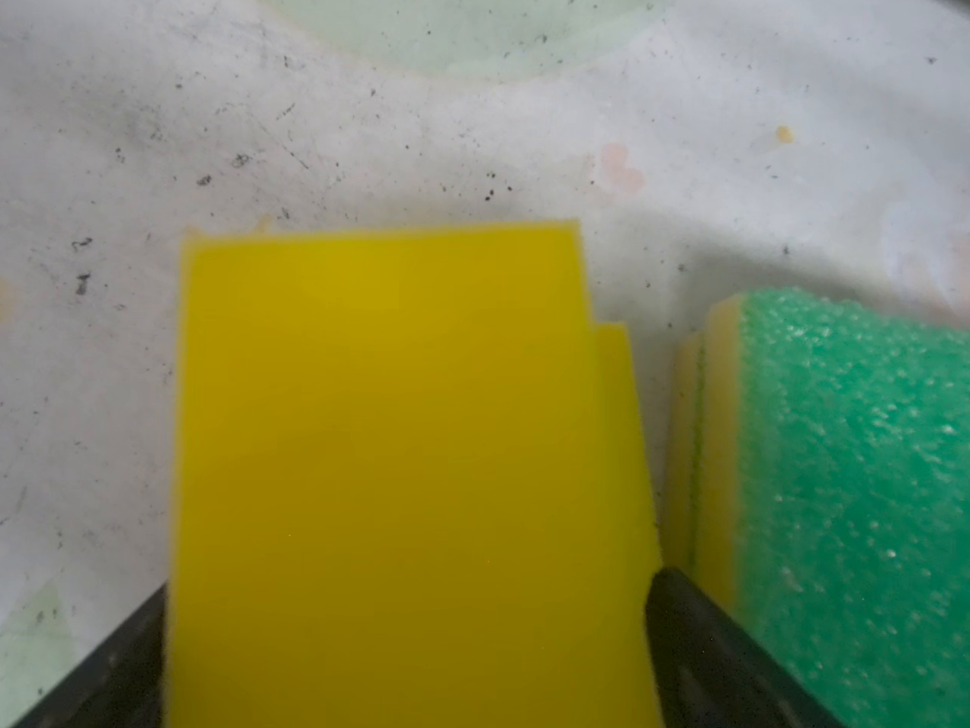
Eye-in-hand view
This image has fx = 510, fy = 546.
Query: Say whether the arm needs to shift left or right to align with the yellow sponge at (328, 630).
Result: Left
